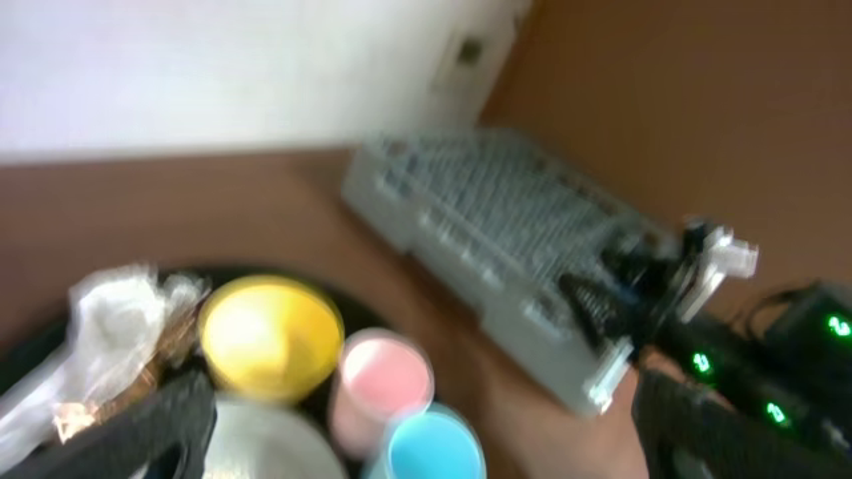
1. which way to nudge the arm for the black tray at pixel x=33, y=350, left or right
left
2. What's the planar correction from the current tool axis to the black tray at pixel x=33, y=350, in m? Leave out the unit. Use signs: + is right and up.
-0.304, -0.150
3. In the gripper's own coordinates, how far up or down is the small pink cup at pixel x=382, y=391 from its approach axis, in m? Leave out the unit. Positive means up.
-0.197
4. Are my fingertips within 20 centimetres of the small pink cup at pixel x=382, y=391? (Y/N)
N.
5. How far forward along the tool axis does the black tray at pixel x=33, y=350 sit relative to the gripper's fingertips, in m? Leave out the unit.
0.188
